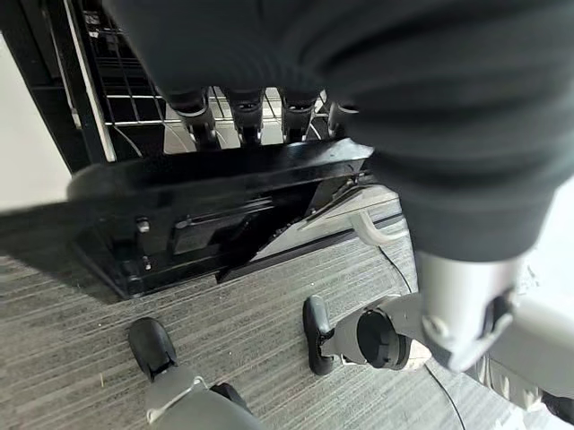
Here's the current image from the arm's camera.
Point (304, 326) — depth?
Approximately 29.5in.
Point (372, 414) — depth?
Approximately 30.1in.
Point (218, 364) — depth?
Approximately 25.0in.
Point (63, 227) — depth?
Approximately 4.1in.
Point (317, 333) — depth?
Approximately 28.4in.
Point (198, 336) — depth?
Approximately 25.0in.
